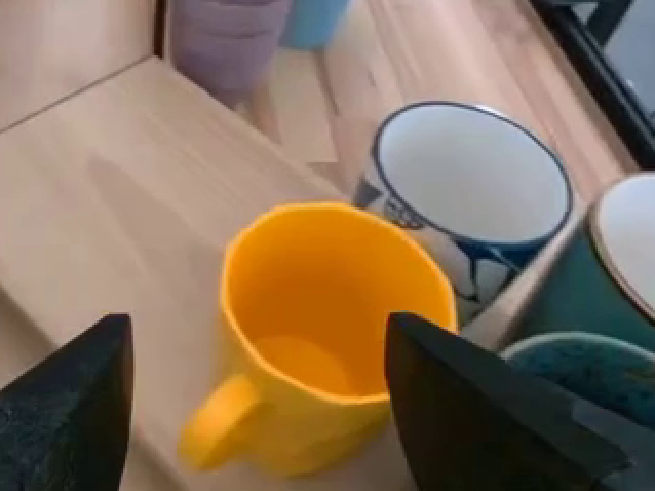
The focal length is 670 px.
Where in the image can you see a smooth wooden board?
(107, 241)

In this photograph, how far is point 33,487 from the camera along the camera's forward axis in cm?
5.6

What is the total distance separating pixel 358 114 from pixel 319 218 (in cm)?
29.5

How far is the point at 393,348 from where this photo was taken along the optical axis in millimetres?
108

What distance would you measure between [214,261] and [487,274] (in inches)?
6.11

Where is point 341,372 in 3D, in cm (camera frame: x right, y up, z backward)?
(0.5, -6.1, -32.8)

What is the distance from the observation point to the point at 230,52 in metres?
0.465

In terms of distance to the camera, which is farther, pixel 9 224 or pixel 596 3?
pixel 596 3

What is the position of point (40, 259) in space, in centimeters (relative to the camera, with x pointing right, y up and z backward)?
(-15.6, -0.8, -34.4)

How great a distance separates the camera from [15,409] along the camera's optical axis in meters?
0.066

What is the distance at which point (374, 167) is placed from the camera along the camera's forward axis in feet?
0.951

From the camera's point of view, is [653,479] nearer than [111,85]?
Yes

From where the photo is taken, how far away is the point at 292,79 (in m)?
0.563

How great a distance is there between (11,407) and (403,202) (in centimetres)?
22.1

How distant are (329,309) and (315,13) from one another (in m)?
0.333

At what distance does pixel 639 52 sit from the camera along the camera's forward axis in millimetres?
2503

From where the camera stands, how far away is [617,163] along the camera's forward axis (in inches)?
23.31

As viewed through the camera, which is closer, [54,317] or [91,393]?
[91,393]
